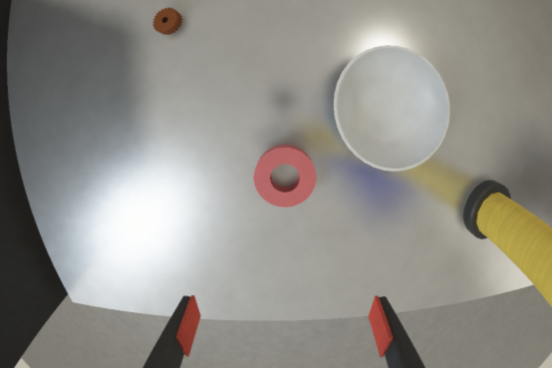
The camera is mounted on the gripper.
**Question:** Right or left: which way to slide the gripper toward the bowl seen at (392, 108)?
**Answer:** right

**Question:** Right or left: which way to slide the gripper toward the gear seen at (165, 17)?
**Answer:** left

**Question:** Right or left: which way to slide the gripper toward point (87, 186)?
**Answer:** left

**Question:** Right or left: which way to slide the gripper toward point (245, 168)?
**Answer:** left

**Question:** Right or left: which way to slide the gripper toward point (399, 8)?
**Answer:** right

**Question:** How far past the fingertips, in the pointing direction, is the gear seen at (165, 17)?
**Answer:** ~20.6 cm

